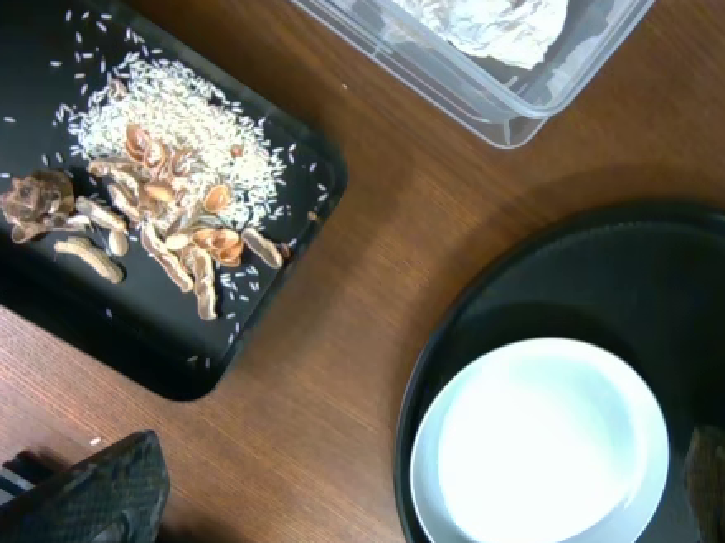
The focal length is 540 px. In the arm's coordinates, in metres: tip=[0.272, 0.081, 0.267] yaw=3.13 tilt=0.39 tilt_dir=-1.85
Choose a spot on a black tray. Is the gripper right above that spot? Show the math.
Black tray: pixel (663, 281)
Spot straight below the gripper: (387, 284)
Error right in the image ≈ 0.200 m
Error up in the image ≈ 0.001 m
Image right, in the arm's axes = (cos(yaw), sin(yaw)) = (cos(3.13), sin(3.13)) = (-1.000, 0.012)
Image up, in the arm's axes = (-sin(yaw), cos(yaw)) = (-0.012, -1.000)
Move = error right × image right + error up × image up = 0.200 × (-1.000, 0.012) + 0.001 × (-0.012, -1.000) = (-0.200, 0.001) m
Target = tip + move = (0.272, 0.081) + (-0.200, 0.001) = (0.072, 0.082) m
Length of the move = √((-0.200)² + 0.001²) = 0.200 m
Lined up (within 0.02 m)? 0.200 ≥ 0.02, so no
